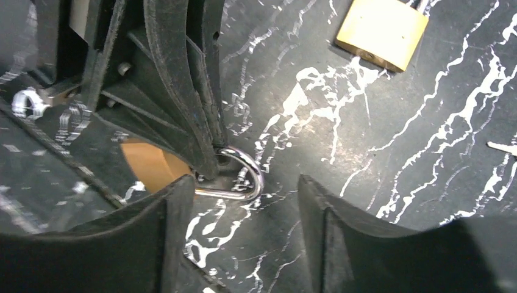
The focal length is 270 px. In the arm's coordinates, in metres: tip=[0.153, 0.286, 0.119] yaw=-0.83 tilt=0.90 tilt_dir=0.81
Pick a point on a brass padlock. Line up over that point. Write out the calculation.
Brass padlock: at (383, 27)
Spot straight below the gripper: (257, 170)
Error right in the image ~ 0.110 m
Error up in the image ~ 0.125 m
Image right, in the arm's axes = (cos(yaw), sin(yaw)) = (cos(-0.83), sin(-0.83)) = (0.675, -0.738)
Image up, in the arm's axes = (-sin(yaw), cos(yaw)) = (0.738, 0.675)
Move = error right * image right + error up * image up = 0.110 * (0.675, -0.738) + 0.125 * (0.738, 0.675) = (0.167, 0.003) m
Target = tip + move = (0.153, 0.286) + (0.167, 0.003) = (0.320, 0.289) m
Length of the move = sqrt(0.167**2 + 0.003**2) = 0.167 m
Lined up before moving (within 0.02 m)? 0.167 >= 0.02, so no
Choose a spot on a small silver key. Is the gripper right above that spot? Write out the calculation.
Small silver key: at (498, 146)
Spot straight below the gripper: (257, 170)
Error right in the image ~ 0.223 m
Error up in the image ~ 0.022 m
Image right, in the arm's axes = (cos(yaw), sin(yaw)) = (cos(-0.83), sin(-0.83)) = (0.675, -0.738)
Image up, in the arm's axes = (-sin(yaw), cos(yaw)) = (0.738, 0.675)
Move = error right * image right + error up * image up = 0.223 * (0.675, -0.738) + 0.022 * (0.738, 0.675) = (0.167, -0.150) m
Target = tip + move = (0.153, 0.286) + (0.167, -0.150) = (0.320, 0.136) m
Length of the move = sqrt(0.167**2 + (-0.150)**2) = 0.224 m
Lined up (within 0.02 m)? 0.224 >= 0.02, so no
